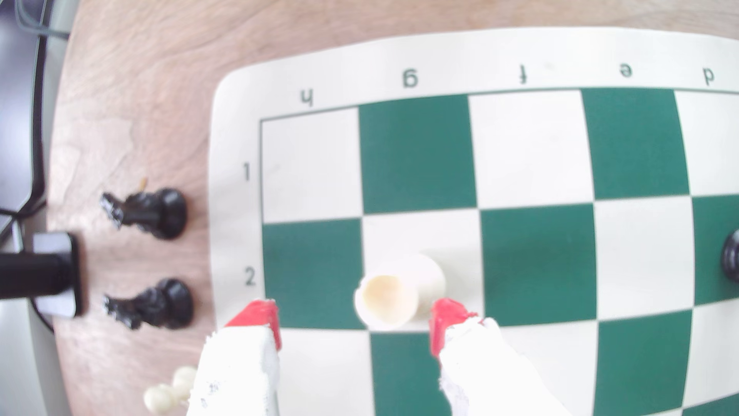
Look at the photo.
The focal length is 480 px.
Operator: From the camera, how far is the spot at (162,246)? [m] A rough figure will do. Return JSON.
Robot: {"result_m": 0.18}
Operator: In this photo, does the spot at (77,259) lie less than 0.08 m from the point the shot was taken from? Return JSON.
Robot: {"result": false}
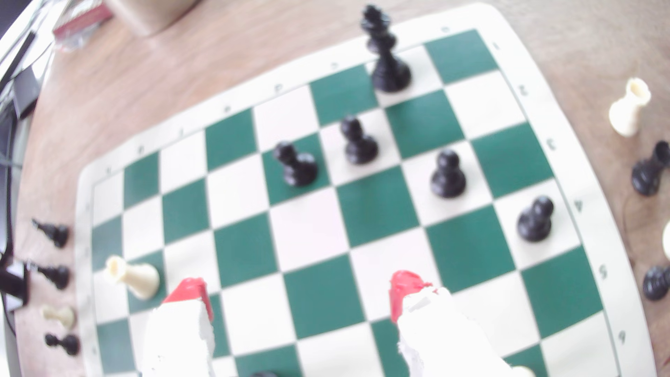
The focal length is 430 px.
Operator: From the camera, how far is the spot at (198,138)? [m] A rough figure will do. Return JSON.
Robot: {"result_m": 0.27}
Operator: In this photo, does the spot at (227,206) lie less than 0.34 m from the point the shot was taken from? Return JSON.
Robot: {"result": true}
